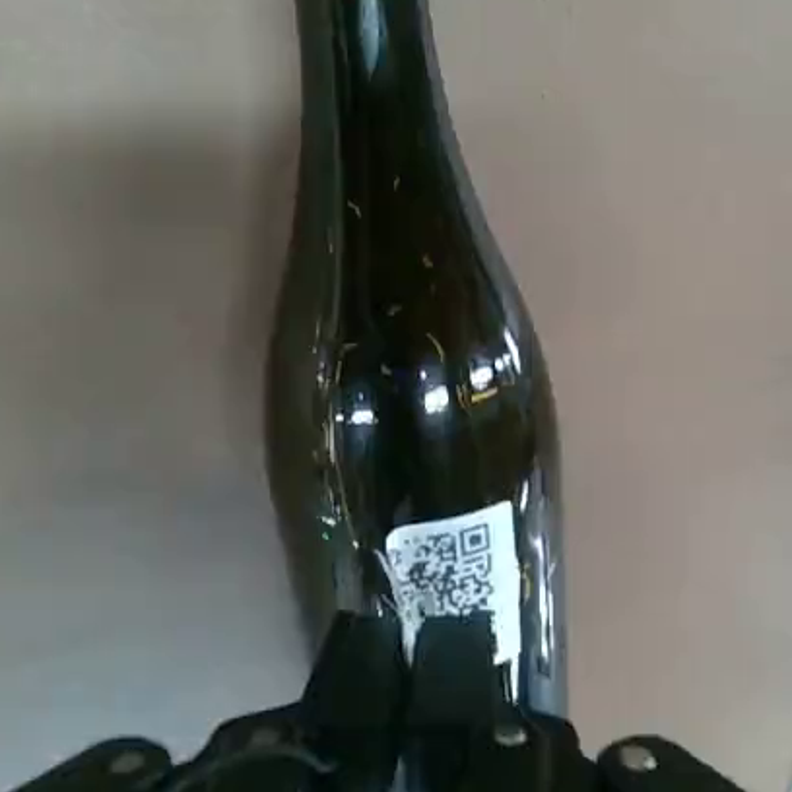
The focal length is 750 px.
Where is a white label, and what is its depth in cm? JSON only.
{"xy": [453, 563], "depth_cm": 19.2}
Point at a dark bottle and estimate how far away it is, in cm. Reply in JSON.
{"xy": [410, 412], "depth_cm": 18.8}
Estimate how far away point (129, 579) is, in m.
0.25
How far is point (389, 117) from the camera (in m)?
0.18
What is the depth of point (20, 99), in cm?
18.9
